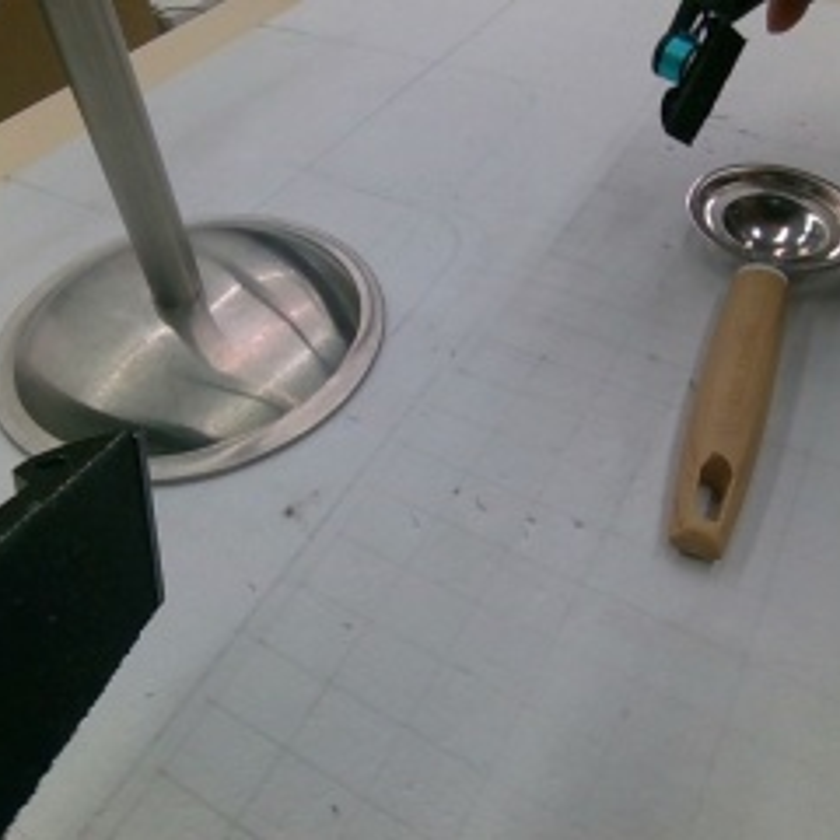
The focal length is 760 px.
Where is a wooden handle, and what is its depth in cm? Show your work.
Position in the image: (740, 362)
Endpoints: (696, 402), (763, 419)
Apparent span = √((763 - 696)² + (419 - 402)²) = 69 px
Actual span ≈ 2.2 cm
Depth = focal length · actual span / apparent span = 760 · 2.2 / 69 = 24.2 cm
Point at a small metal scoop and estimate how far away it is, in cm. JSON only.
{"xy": [775, 215], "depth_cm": 32.8}
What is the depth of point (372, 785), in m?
0.182
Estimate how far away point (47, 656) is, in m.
0.073
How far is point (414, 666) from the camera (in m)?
0.202
